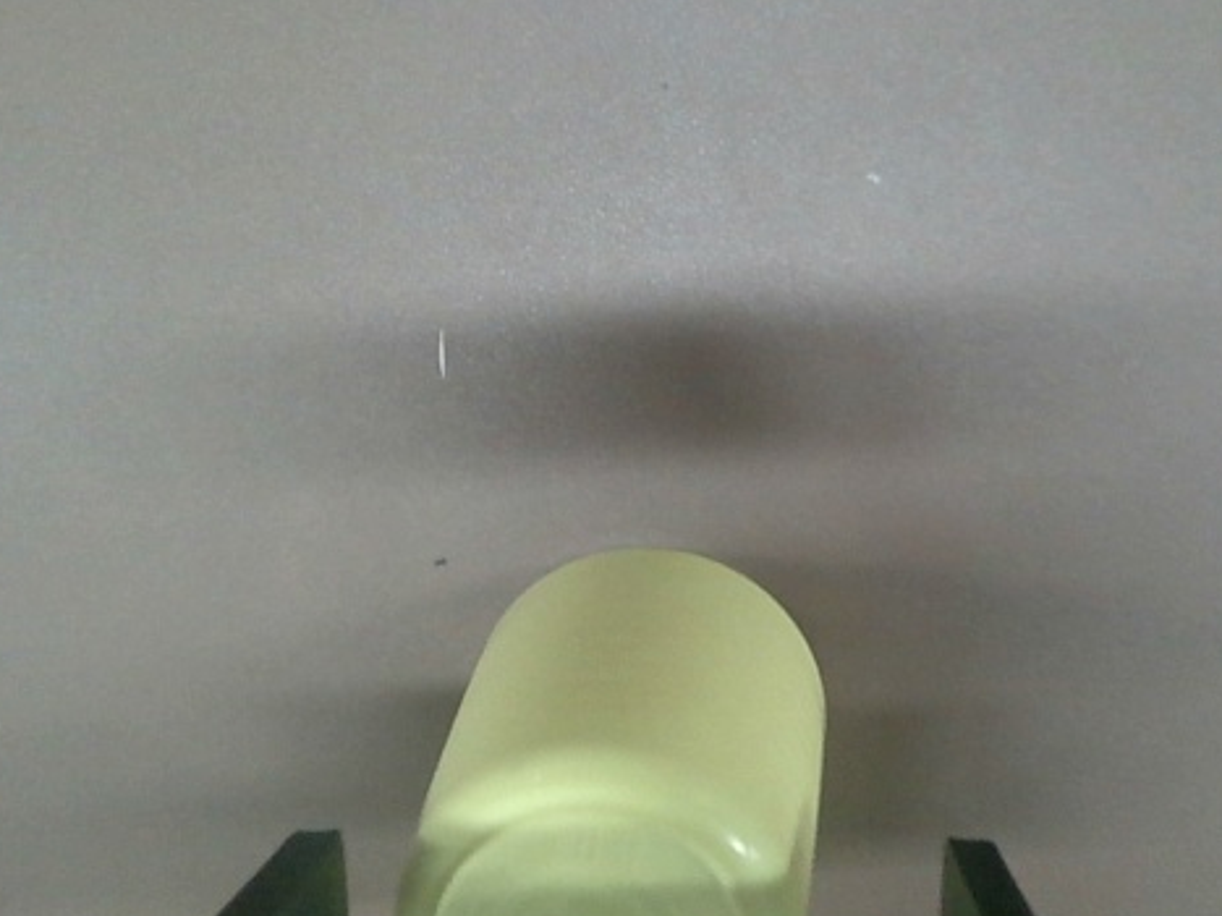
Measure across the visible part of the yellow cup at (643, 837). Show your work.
Actual size ≈ 5.4 cm
Edge pixels: (423, 806), (809, 861)
Size in pixels = √((809 − 423)² + (861 − 806)²) = 390 px
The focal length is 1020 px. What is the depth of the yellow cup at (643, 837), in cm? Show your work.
Distance from the camera = focal length × actual size ÷ size in pixels = 1020 × 5.4 ÷ 390 = 14.1 cm
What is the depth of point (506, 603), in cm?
21.4
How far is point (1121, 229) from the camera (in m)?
0.199
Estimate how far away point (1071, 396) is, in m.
0.205
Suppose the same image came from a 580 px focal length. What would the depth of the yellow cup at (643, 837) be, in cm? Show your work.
Distance from the camera = focal length × actual size ÷ size in pixels = 580 × 5.4 ÷ 390 = 8.0 cm
